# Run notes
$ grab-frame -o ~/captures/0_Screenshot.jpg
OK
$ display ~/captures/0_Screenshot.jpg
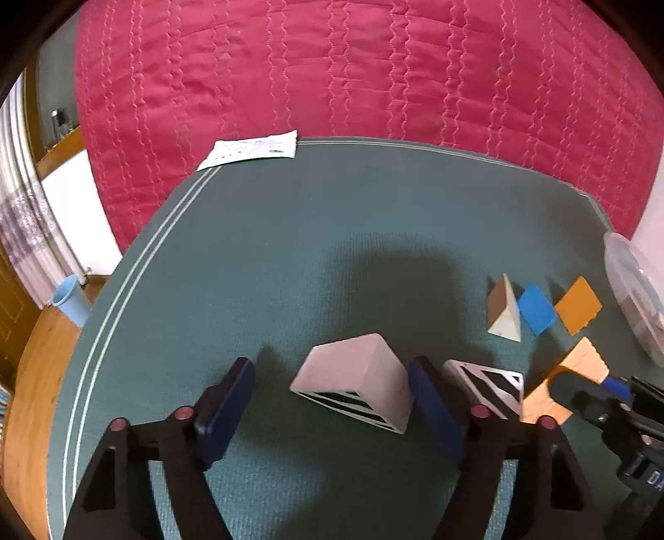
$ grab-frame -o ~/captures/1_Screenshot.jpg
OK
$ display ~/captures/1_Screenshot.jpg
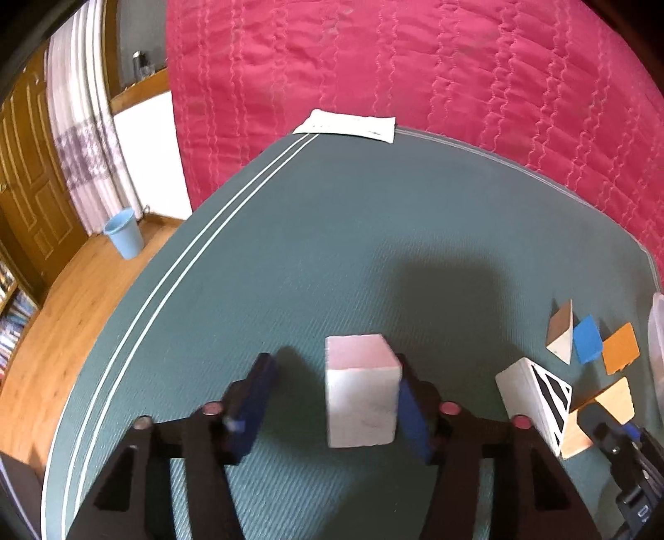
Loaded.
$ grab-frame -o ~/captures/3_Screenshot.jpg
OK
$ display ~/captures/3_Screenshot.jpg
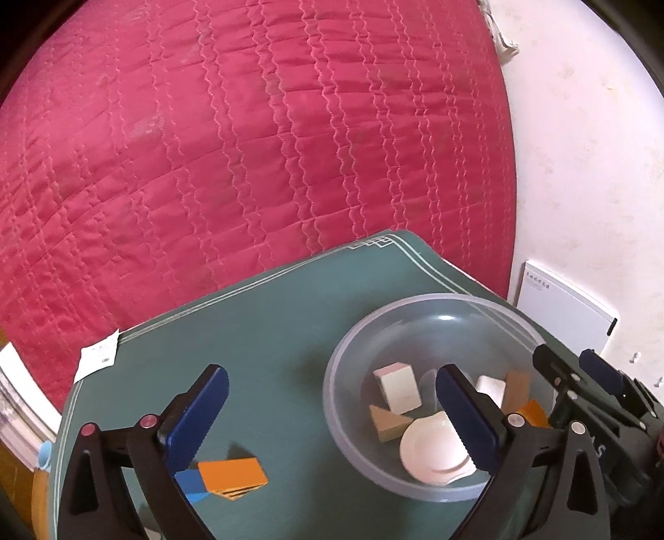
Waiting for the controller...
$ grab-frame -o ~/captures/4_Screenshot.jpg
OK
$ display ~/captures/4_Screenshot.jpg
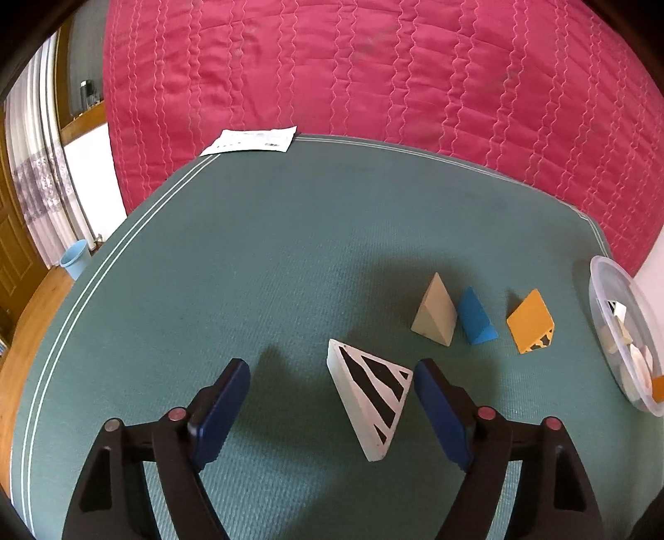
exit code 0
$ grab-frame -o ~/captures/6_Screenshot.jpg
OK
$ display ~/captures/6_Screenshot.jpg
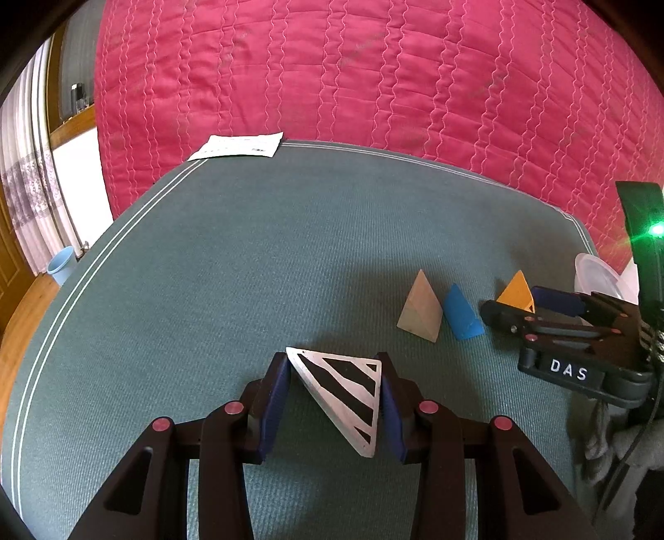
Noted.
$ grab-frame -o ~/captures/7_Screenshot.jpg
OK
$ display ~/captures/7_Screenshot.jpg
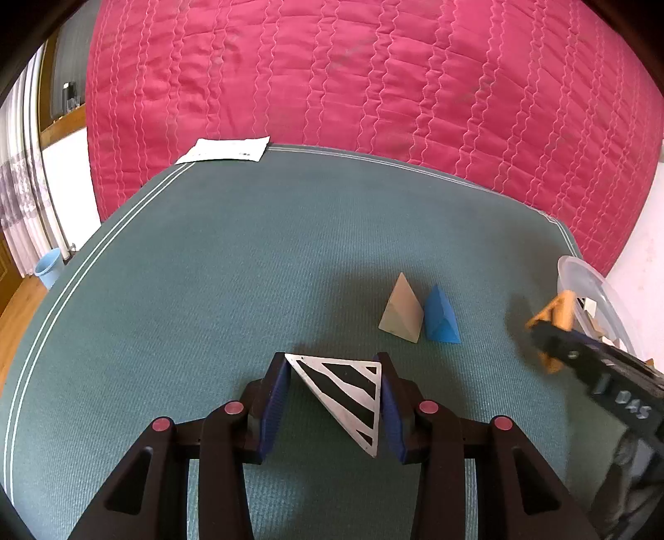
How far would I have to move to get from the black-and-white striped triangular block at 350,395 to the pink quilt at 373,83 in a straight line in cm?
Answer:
46.5 centimetres
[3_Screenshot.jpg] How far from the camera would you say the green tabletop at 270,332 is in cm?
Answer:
34.3 centimetres
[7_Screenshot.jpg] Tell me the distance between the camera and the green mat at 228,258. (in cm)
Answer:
19.1 centimetres
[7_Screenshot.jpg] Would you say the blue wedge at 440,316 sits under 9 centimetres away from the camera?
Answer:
no
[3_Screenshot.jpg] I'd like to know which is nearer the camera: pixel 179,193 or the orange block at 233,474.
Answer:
the orange block at 233,474
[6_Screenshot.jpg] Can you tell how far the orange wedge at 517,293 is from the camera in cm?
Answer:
15.0 centimetres
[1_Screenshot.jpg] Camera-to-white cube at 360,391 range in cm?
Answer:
9.6 centimetres
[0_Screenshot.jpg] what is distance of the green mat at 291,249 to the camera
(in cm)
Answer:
18.9 centimetres
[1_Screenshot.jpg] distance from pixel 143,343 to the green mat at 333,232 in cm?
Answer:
15.6 centimetres
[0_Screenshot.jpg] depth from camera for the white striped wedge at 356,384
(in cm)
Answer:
9.0 centimetres
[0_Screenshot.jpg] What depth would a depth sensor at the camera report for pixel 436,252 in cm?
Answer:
19.0 centimetres
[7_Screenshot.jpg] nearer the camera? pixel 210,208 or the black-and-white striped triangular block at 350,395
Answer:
the black-and-white striped triangular block at 350,395
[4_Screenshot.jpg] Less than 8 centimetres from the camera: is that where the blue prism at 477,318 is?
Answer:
no
